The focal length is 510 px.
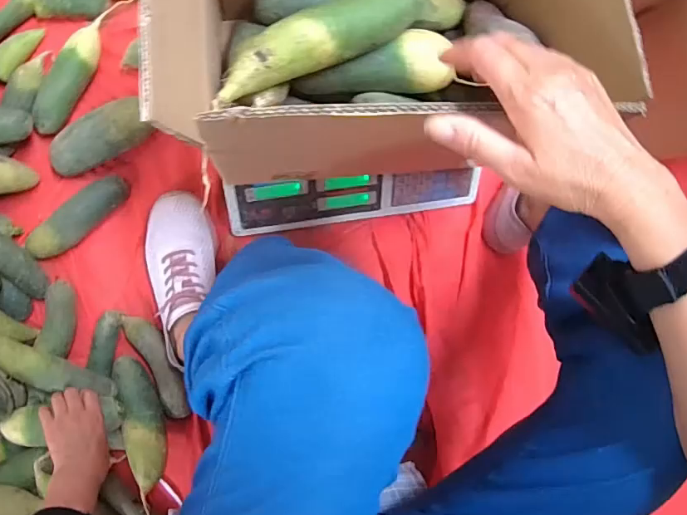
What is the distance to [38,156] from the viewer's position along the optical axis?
62.1cm

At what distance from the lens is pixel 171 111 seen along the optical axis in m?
0.295

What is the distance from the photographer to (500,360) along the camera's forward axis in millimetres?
675

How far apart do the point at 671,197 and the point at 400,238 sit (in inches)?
17.81

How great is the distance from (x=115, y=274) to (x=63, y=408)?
0.682ft

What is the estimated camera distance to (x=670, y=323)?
0.802 ft

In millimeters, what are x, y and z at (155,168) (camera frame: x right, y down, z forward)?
(-251, -116, 641)

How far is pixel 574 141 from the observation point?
0.246 meters

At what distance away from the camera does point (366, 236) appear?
0.676 metres

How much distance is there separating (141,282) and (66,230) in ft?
0.410

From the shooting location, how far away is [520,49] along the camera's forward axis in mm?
263

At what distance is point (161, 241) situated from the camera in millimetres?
610

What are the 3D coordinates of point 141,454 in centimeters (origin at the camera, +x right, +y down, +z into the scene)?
(-25.5, 25.6, 58.5)

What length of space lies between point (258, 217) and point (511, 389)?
1.343 ft

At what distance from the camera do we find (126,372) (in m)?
0.622

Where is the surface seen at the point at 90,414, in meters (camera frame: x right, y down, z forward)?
(-0.287, 0.185, 0.517)

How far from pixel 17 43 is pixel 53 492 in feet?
1.970
